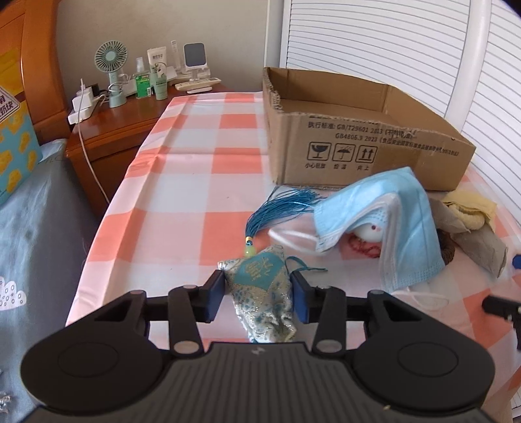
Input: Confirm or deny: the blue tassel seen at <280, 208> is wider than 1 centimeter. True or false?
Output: True.
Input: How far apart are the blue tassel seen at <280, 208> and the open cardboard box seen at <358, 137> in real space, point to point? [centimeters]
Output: Approximately 9.6 centimeters.
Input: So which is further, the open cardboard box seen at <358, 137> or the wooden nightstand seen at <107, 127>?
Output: The wooden nightstand.
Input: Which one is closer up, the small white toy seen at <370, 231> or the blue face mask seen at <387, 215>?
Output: The blue face mask.
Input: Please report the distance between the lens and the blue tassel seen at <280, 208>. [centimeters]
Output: Approximately 21.1 centimeters.
